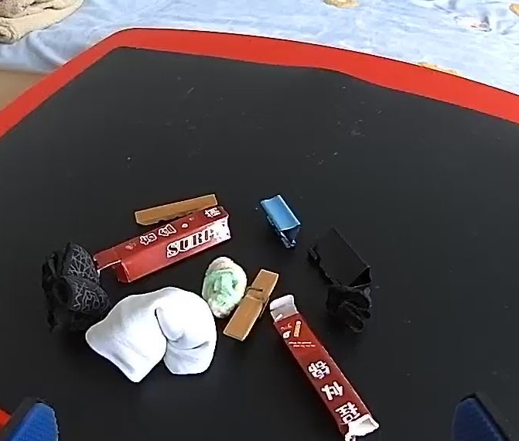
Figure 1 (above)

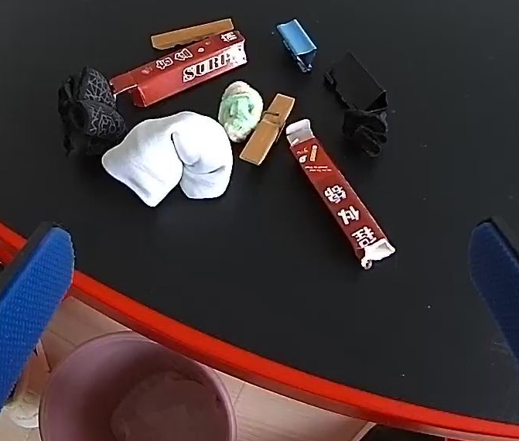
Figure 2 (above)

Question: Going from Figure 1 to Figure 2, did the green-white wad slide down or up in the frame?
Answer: up

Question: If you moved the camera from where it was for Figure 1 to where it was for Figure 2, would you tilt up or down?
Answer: down

